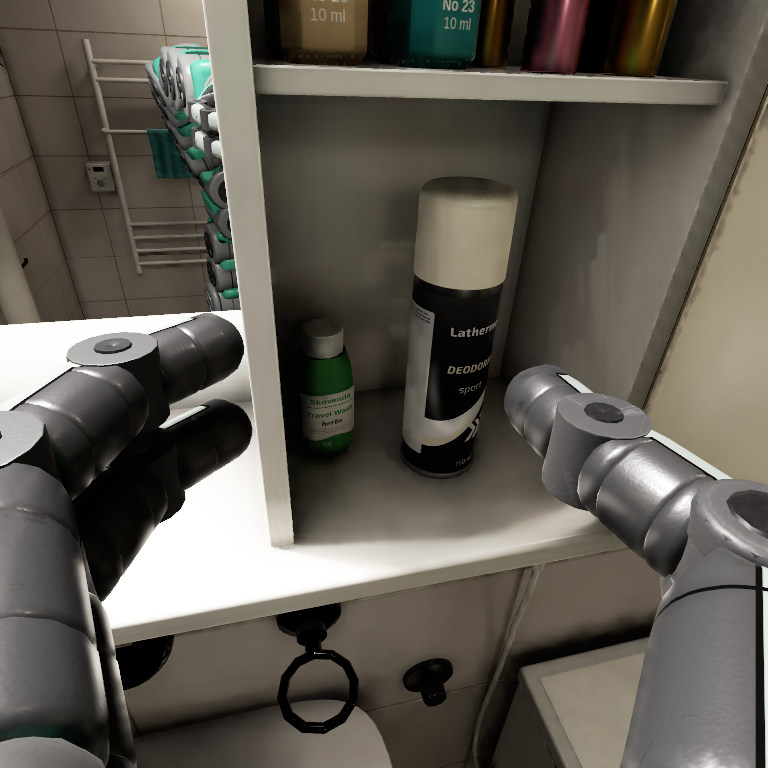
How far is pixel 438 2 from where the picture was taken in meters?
0.170

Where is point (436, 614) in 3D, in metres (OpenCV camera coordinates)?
(0.061, 0.267, 0.593)

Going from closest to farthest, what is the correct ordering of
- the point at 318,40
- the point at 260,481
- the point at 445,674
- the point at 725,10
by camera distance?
the point at 318,40, the point at 725,10, the point at 260,481, the point at 445,674

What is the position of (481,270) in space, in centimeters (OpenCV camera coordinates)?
(4.6, -5.3, 24.0)

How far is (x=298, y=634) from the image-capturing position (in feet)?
1.645

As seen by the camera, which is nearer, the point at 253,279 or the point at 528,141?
the point at 253,279

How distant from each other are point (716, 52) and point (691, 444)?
6.27 inches

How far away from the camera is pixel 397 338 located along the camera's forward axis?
1.217ft

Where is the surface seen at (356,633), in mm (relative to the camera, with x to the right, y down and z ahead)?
(-31, 281, 576)

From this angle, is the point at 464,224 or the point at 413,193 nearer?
the point at 464,224

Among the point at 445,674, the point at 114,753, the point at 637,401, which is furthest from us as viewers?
the point at 445,674

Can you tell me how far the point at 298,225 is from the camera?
0.311 m

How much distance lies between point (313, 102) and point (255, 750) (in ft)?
2.099

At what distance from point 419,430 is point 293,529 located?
89 millimetres

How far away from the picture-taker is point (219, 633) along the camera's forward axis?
518 mm

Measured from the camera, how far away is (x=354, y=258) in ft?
1.084

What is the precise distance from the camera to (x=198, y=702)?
57.6 cm

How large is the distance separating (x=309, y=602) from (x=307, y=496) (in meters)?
0.062

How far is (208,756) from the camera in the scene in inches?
22.13

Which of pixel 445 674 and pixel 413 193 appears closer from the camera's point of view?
pixel 413 193

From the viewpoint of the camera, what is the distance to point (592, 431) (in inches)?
3.86

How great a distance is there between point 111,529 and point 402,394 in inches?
11.89

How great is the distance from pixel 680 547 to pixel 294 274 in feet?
0.929
